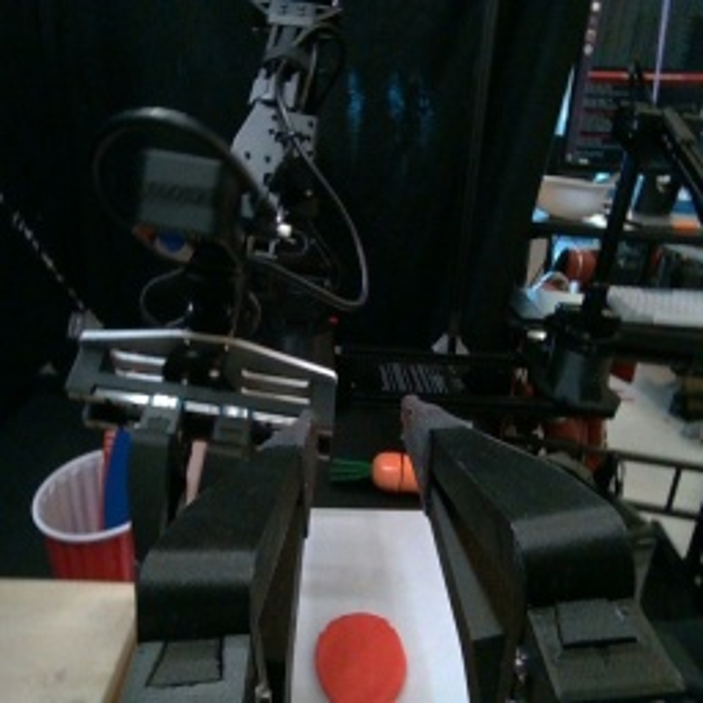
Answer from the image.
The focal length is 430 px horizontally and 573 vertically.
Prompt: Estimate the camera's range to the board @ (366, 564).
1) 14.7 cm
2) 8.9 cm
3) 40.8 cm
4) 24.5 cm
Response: 3

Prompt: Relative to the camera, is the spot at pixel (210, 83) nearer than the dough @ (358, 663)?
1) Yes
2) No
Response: 2

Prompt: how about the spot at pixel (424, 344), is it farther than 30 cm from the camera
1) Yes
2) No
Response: 1

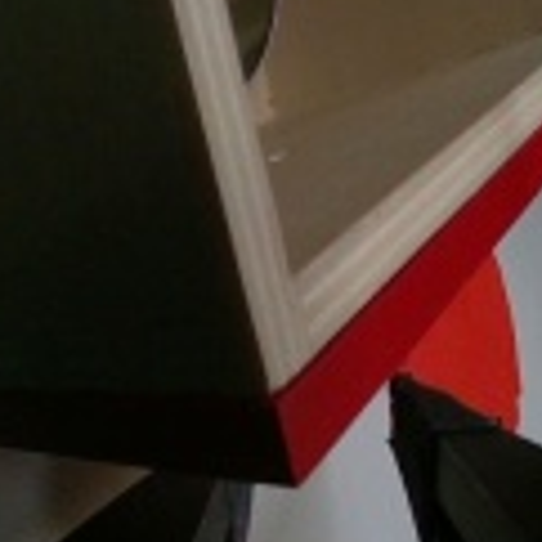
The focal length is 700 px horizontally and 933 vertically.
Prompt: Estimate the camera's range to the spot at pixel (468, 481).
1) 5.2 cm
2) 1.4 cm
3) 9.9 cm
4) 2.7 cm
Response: 3

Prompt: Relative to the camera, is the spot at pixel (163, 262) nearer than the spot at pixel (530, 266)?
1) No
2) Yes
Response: 2

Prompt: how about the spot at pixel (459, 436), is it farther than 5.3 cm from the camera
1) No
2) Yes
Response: 2

